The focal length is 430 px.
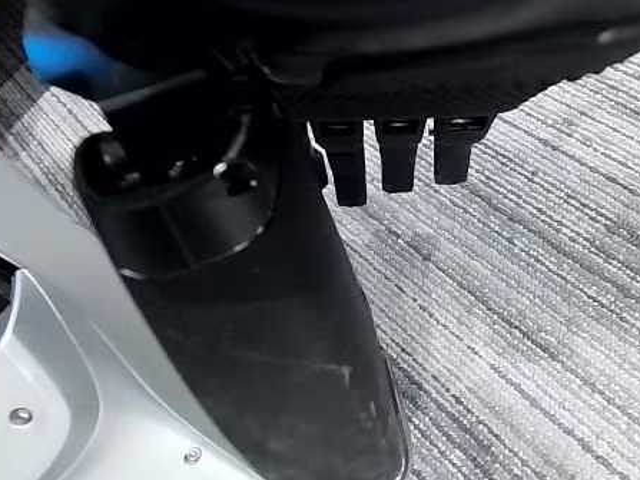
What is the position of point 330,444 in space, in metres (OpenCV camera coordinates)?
(0.003, 0.048, 0.105)

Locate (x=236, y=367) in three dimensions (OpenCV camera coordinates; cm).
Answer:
(-1.5, 2.3, 8.3)

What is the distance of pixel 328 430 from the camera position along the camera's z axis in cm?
10.2

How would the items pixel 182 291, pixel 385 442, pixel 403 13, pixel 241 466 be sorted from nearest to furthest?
pixel 403 13, pixel 182 291, pixel 385 442, pixel 241 466

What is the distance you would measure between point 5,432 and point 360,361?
92 millimetres

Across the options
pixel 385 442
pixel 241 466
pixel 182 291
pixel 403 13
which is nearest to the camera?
pixel 403 13

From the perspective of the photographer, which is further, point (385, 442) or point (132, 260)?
point (385, 442)

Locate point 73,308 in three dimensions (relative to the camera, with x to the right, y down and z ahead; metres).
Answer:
(-0.071, 0.020, 0.133)

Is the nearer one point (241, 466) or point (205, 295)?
point (205, 295)

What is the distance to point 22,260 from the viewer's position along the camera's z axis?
125mm

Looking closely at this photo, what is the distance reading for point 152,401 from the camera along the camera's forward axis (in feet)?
0.47

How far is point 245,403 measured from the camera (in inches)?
3.58

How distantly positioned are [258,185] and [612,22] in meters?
0.05

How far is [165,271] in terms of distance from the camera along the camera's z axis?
0.07 meters

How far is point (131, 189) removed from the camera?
0.210 feet

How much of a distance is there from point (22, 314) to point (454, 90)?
118 mm

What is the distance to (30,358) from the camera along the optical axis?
0.11 metres

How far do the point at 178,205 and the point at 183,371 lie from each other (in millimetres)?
36

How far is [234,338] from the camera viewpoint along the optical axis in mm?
78

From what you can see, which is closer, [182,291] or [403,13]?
[403,13]

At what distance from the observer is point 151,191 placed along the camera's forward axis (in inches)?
2.43

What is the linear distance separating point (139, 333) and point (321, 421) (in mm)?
75

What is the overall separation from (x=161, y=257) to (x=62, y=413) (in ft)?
0.27
